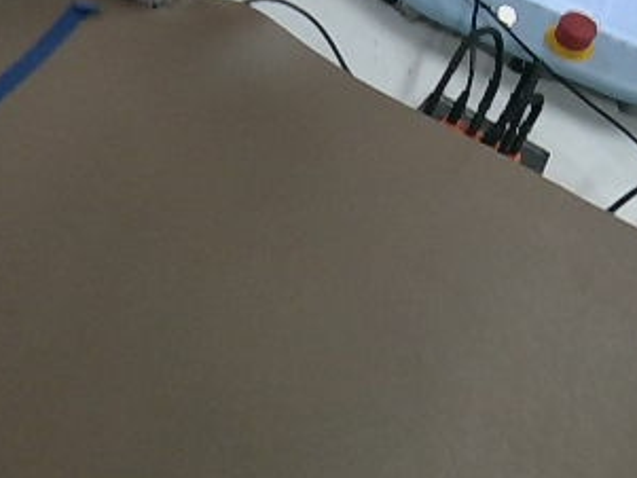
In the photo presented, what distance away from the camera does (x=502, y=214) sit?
50.4 centimetres

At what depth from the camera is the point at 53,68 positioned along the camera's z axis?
1.635 feet

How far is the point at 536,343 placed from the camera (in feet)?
1.521

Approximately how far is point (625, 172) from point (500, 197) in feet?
0.685

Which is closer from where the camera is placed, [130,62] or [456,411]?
[456,411]

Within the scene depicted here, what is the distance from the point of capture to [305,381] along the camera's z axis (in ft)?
1.408

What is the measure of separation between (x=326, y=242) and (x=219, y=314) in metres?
0.066

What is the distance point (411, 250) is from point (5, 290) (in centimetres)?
18.5

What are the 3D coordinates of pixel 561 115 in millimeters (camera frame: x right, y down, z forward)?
(175, -90, 695)

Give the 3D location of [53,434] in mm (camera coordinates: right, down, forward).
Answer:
(-103, 77, 396)

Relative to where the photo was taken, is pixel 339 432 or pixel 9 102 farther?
pixel 9 102

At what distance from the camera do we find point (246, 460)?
1.327 feet

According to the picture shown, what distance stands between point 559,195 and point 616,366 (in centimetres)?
10.4

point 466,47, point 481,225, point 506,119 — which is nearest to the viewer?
point 481,225

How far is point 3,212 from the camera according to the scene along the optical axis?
1.471 feet

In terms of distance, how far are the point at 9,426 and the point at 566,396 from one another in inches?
9.54

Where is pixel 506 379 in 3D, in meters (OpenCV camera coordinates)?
(0.088, 0.066, 0.449)

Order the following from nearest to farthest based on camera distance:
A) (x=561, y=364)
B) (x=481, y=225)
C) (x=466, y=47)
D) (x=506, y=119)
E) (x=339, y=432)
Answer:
1. (x=339, y=432)
2. (x=561, y=364)
3. (x=481, y=225)
4. (x=506, y=119)
5. (x=466, y=47)

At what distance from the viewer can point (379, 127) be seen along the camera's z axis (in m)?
0.520

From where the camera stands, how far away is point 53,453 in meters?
0.392

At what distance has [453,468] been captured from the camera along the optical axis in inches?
16.49

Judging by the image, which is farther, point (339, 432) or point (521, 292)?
point (521, 292)

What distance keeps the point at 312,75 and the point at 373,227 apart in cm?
9.9
